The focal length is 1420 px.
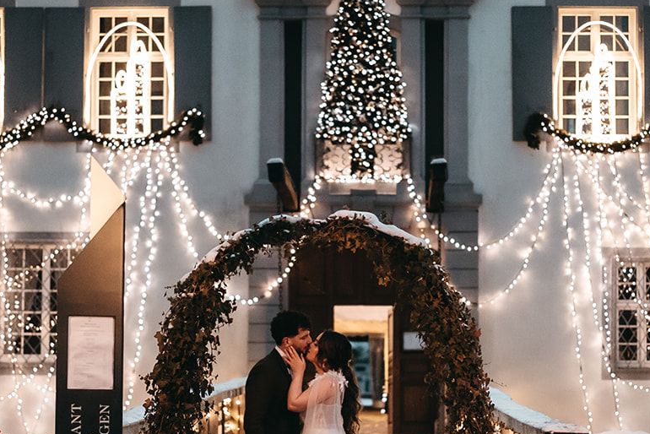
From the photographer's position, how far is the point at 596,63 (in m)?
17.7

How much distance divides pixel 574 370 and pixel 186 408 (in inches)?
354

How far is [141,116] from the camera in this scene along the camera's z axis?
17.8m

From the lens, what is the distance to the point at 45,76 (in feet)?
58.0

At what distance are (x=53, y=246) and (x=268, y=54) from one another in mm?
3568

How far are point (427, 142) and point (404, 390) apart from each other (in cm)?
332

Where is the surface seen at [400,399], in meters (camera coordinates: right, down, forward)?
(0.99, 2.39, 18.52)

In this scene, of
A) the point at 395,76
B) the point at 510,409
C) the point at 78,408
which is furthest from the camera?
the point at 395,76

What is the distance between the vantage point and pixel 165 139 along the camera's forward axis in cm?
1747

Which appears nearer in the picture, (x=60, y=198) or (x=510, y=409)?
(x=510, y=409)

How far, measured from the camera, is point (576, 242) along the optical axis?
17.4 m

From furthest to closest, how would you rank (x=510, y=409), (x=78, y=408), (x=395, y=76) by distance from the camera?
1. (x=395, y=76)
2. (x=510, y=409)
3. (x=78, y=408)

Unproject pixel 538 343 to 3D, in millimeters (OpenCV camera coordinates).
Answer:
(2625, 1548, 17384)

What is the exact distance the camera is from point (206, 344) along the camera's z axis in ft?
31.2

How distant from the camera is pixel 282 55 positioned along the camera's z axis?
58.0ft

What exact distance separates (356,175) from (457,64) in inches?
75.6

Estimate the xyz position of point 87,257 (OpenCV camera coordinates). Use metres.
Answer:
(-1.40, 0.24, 8.37)

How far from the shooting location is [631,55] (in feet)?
57.9

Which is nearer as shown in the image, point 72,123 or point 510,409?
point 510,409

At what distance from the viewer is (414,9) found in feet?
58.0

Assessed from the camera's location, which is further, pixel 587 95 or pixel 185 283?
pixel 587 95

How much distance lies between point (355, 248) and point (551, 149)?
836cm

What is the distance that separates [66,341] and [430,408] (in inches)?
429
